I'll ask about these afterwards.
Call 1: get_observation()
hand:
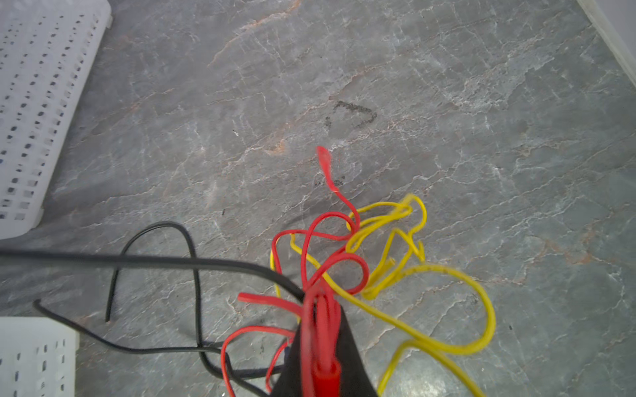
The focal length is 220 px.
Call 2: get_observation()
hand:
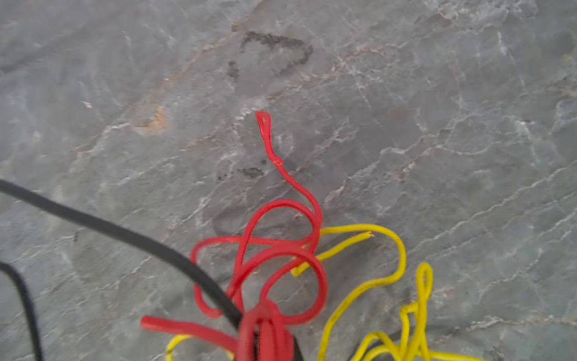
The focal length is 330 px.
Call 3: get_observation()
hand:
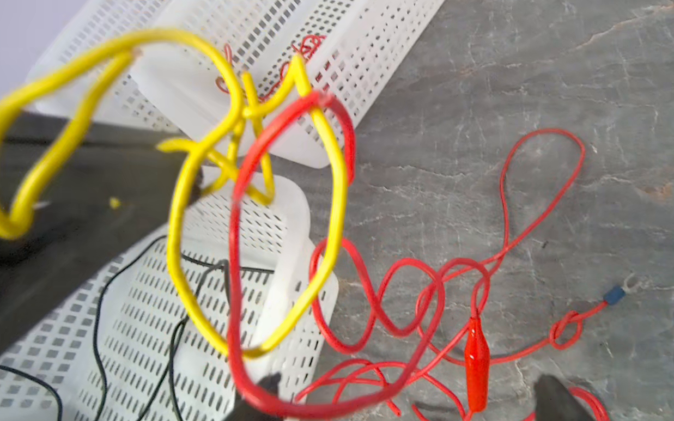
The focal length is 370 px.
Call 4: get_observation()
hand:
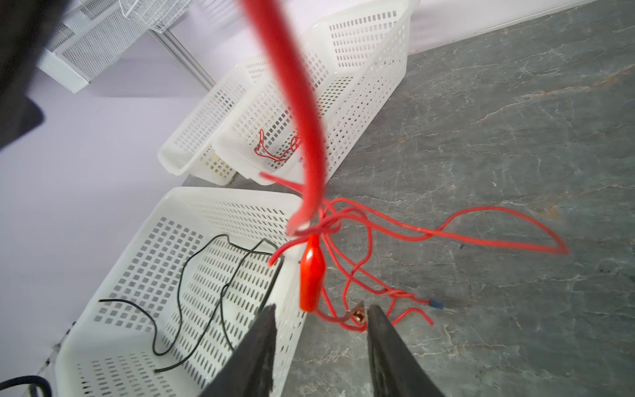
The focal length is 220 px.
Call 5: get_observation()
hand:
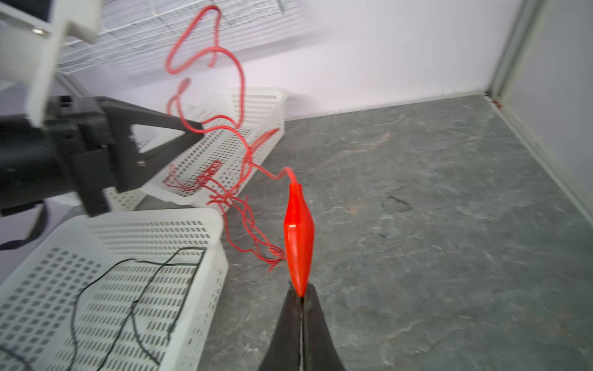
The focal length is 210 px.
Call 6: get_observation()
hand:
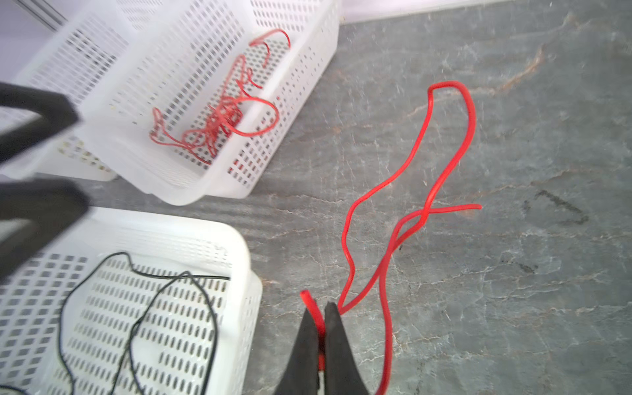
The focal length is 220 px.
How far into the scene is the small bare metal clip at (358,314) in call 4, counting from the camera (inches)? 9.3 in
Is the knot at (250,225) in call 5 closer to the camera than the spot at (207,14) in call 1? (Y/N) N
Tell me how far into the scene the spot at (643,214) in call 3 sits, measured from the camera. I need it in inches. 7.9 in
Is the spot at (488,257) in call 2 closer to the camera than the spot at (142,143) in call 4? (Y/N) Y
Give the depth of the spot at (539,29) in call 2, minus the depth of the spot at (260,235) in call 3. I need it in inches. -5.4 in
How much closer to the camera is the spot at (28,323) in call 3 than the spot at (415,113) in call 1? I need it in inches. 3.3 in
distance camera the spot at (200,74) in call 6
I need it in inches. 15.2 in
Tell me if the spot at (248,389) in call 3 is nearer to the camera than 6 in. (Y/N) Y
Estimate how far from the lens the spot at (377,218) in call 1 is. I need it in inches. 7.5 in
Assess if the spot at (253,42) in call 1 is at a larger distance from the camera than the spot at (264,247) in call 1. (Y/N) Y
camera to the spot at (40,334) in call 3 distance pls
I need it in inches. 16.5 in
